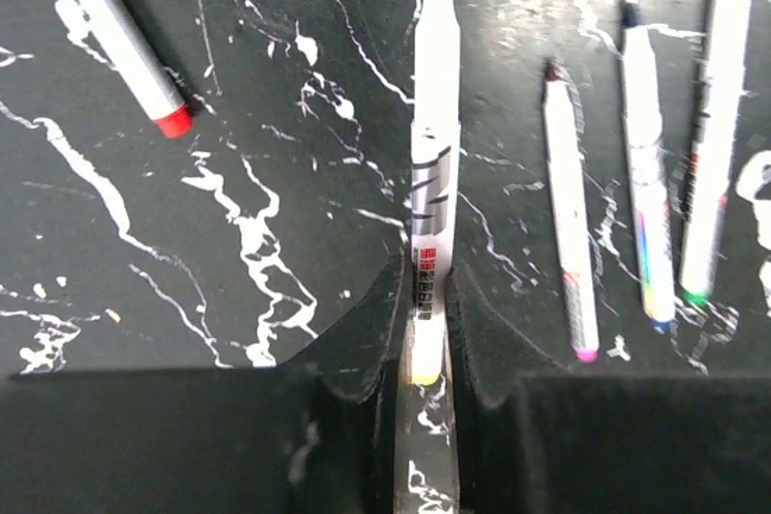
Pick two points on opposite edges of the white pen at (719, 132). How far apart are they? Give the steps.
Actual span ≈ 1.1 cm
Opposite edges: (698, 130), (734, 135)
Span in pixels = √((734 - 698)² + (135 - 130)²) = 36 px
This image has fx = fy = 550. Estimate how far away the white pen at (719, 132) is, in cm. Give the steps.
Distance = focal length · actual span / span in pixels = 550 · 1.1 / 36 = 16.8 cm
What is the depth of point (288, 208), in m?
0.20
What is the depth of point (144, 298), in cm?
22.0
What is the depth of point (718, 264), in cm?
21.8
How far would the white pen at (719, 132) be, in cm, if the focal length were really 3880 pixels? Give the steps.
Distance = focal length · actual span / span in pixels = 3880 · 1.1 / 36 = 118.6 cm
